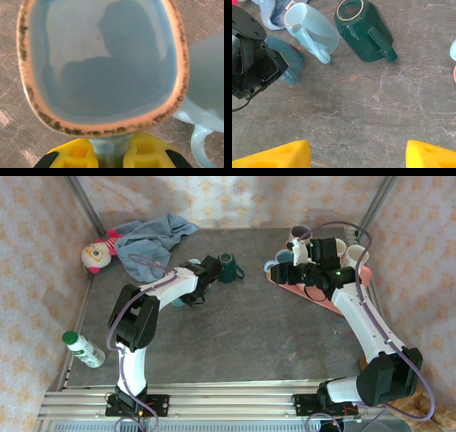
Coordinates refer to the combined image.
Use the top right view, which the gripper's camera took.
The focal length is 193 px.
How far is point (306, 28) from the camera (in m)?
0.360
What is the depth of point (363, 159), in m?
0.322
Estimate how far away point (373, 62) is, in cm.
38.2
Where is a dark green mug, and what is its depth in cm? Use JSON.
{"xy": [363, 29], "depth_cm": 30.1}
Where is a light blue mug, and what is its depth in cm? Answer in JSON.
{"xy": [312, 31], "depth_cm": 36.8}
